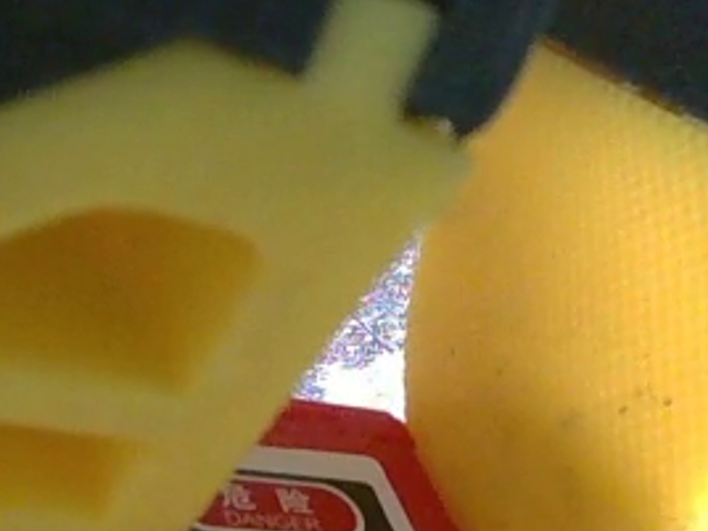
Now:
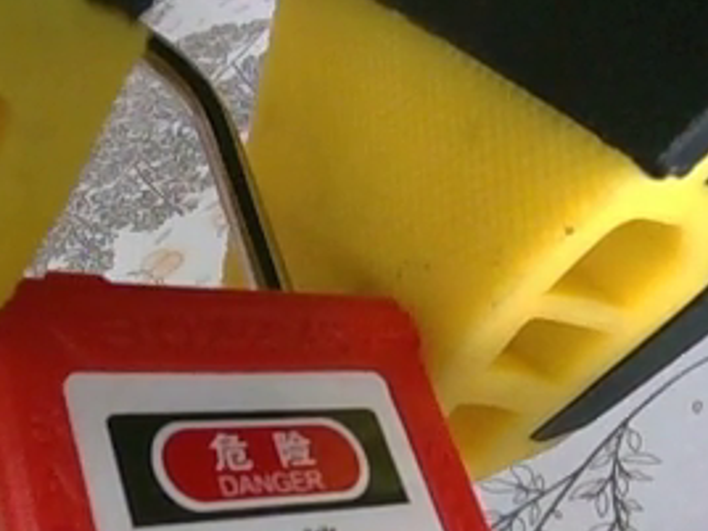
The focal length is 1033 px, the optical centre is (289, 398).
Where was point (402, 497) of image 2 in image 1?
moved
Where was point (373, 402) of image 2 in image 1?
moved
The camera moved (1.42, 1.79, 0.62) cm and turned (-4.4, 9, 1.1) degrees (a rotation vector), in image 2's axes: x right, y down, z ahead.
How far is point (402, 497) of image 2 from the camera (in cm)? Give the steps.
Match in image 1: it moved, so can't triangulate
Depth by eye ≈ 7.8 cm
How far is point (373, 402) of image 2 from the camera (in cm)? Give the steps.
Match in image 1: it moved, so can't triangulate
Depth by eye ≈ 8.2 cm
